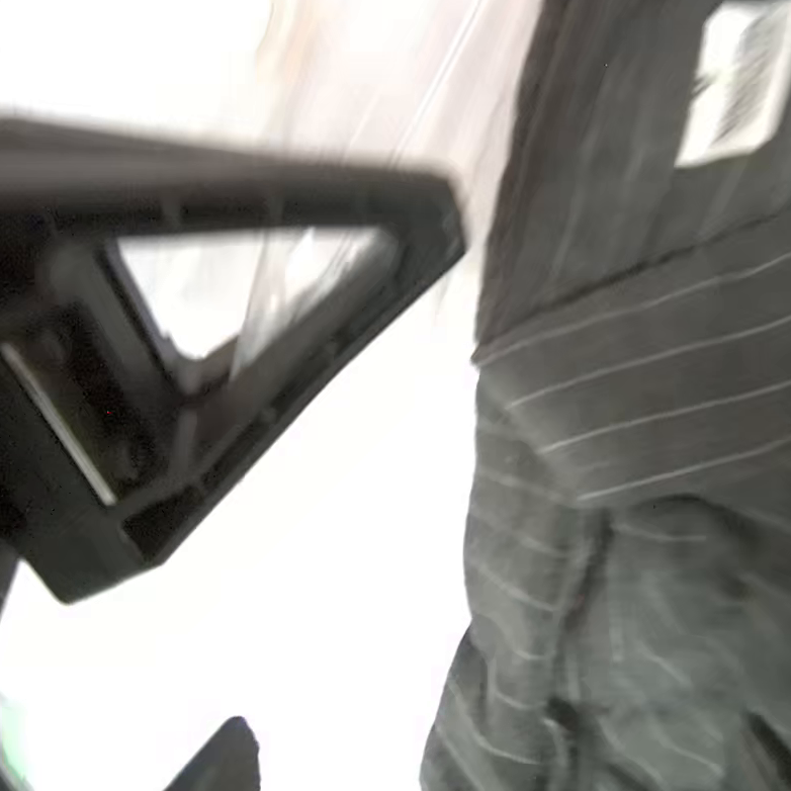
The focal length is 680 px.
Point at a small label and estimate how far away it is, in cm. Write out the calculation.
Position in the image: (753, 31)
Opposite edges: (698, 62), (790, 87)
Size in the image = √((790 − 698)² + (87 − 62)²) = 95 px
Real size ≈ 2.0 cm
Depth = focal length × real size / size in the image = 680 × 2.0 / 95 = 14.3 cm
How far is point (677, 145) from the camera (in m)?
0.152
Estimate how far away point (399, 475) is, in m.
0.226
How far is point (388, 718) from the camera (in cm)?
21.9
